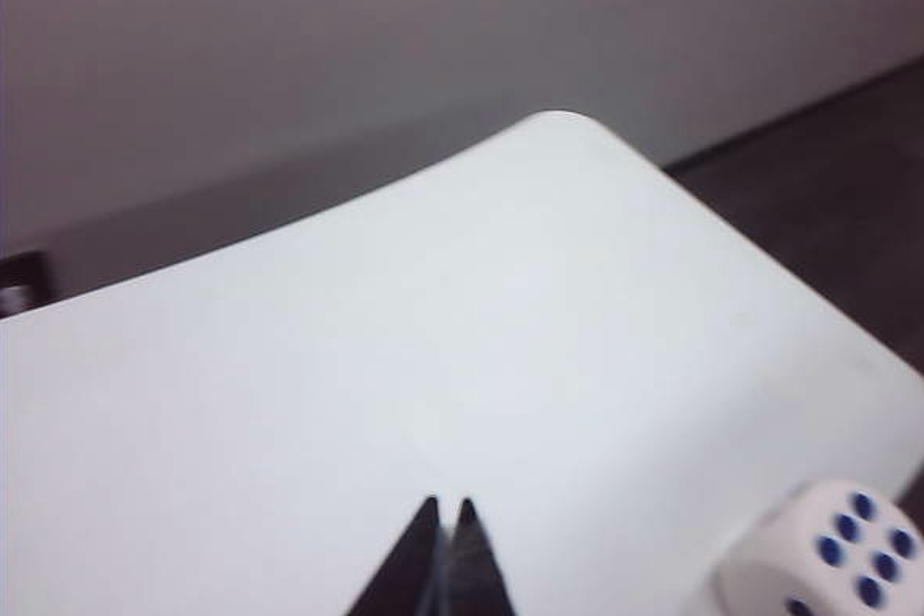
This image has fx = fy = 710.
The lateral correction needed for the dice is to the right.
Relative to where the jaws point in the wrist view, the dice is two hundred thirty-eight millimetres down.
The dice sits three hundred sixty-seven millimetres from the camera.
